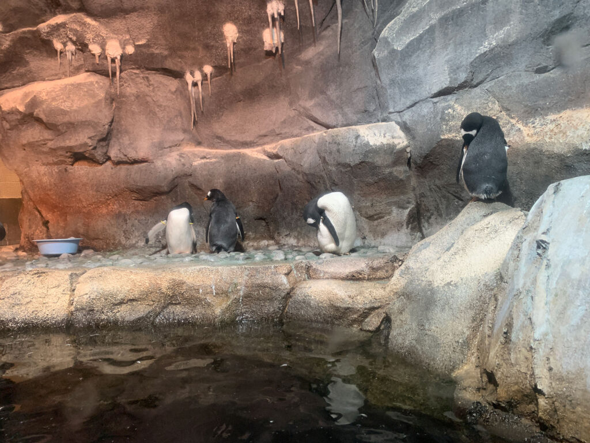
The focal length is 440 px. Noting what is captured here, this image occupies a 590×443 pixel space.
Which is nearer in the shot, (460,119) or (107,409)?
(107,409)

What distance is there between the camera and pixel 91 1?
286 inches

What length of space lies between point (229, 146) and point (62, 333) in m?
4.61

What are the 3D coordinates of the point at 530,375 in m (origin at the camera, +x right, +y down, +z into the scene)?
(1.12, 0.73, 2.11)

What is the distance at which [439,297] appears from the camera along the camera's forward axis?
3.11m

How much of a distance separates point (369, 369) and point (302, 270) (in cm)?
154

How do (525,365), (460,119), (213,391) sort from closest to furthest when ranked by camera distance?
(525,365), (213,391), (460,119)

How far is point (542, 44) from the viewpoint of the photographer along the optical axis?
4605 mm

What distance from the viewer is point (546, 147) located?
14.0 feet

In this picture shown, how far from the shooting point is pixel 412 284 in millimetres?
3434

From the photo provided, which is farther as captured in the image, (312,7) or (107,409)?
(312,7)

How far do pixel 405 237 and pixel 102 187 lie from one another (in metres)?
4.93

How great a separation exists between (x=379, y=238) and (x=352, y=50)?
114 inches

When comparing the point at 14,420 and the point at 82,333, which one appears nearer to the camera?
the point at 14,420

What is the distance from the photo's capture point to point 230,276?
420 cm

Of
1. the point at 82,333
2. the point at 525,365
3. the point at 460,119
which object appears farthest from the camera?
the point at 460,119

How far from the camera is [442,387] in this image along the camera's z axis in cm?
261

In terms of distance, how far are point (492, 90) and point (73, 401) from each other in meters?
4.86

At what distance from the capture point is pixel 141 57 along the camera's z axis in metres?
7.66

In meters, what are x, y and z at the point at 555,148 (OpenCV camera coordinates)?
(2.47, -0.69, 4.19)

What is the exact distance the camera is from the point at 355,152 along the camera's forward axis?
5.90 meters

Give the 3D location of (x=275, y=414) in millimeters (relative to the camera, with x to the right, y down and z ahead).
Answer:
(-100, 1003, 2299)

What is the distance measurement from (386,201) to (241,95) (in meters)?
3.45
